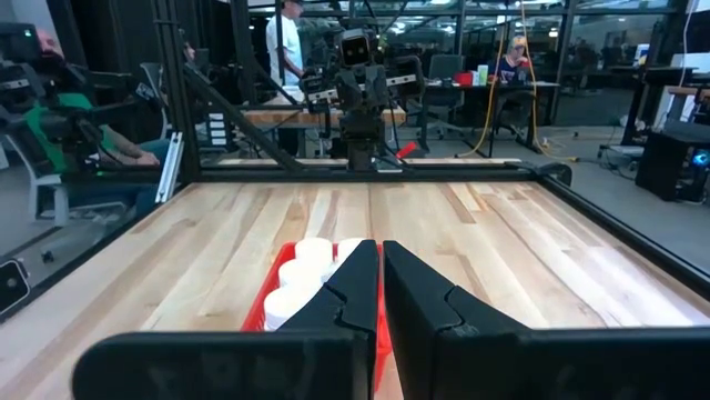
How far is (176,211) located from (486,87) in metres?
4.195

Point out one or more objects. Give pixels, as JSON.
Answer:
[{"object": "basket", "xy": [270, 315]}]

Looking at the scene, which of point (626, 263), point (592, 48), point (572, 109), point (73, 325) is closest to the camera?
point (73, 325)

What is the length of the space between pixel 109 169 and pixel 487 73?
14.016 ft

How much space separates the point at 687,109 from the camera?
3.267 metres

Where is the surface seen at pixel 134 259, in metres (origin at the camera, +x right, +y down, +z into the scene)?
(-0.285, 0.082, 0.469)

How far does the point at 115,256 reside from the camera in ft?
1.570

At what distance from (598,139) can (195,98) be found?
5403 mm

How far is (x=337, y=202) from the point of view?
656 mm

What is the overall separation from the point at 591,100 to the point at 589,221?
5.307 meters

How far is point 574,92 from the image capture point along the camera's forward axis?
4775 mm

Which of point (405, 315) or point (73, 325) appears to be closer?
point (405, 315)

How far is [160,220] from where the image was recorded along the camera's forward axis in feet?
1.927

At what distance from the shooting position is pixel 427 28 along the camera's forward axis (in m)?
4.494

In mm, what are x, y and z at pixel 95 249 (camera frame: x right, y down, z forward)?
(-356, 73, 496)

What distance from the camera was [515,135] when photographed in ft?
16.018

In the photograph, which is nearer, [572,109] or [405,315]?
[405,315]

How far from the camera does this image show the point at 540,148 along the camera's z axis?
172.48 inches
